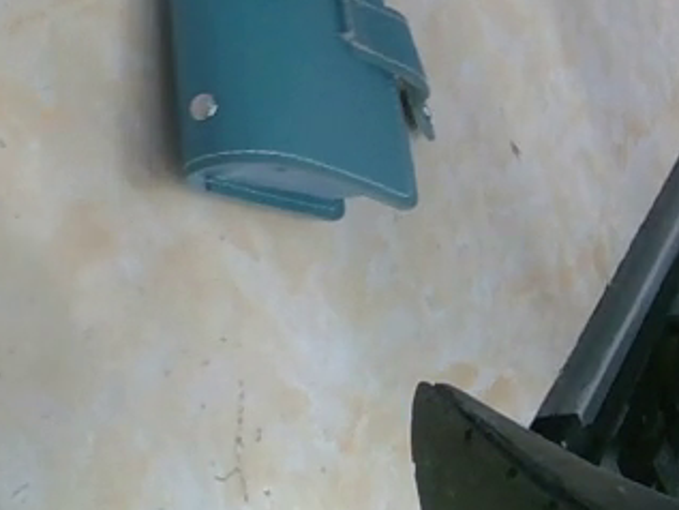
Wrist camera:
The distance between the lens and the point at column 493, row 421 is 12.9 cm.
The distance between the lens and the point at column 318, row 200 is 26.6 cm.
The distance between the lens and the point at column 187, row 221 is 24.1 cm.
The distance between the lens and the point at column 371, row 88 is 26.4 cm.
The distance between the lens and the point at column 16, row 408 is 19.2 cm.
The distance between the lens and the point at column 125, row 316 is 22.0 cm.
